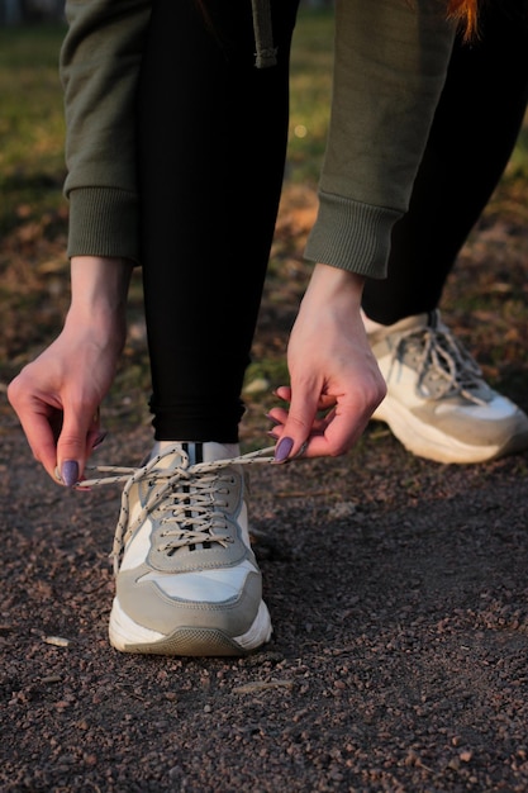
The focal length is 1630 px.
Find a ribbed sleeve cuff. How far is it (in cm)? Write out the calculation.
Position in the image: (352, 236)
Edge pixels: (315, 223), (389, 248)
Size in the image = √((389 − 315)² + (248 − 223)²) = 78 px
Physical size ≈ 5.5 cm
Depth = focal length × physical size / size in the image = 1630 × 5.5 / 78 = 114.9 cm
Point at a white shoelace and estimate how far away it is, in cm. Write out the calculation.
Position in the image: (171, 497)
Edge pixels: (82, 487), (272, 461)
Size in the image = √((272 − 82)² + (487 − 461)²) = 192 px
Physical size ≈ 13.9 cm
Depth = focal length × physical size / size in the image = 1630 × 13.9 / 192 = 118.0 cm
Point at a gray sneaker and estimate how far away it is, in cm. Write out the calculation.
Position in the image: (188, 558)
Edge pixels: (188, 444), (188, 654)
Size in the image = 654 − 444 = 210 px
Physical size ≈ 14.9 cm
Depth = focal length × physical size / size in the image = 1630 × 14.9 / 210 = 115.7 cm
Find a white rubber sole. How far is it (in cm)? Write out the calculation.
Position in the image: (186, 637)
Edge pixels: (109, 636), (270, 637)
Size in the image = √((270 − 109)² + (637 − 636)²) = 161 px
Physical size ≈ 11.1 cm
Depth = focal length × physical size / size in the image = 1630 × 11.1 / 161 = 112.4 cm
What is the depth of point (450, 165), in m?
1.43
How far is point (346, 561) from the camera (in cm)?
127.1
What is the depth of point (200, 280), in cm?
116.9
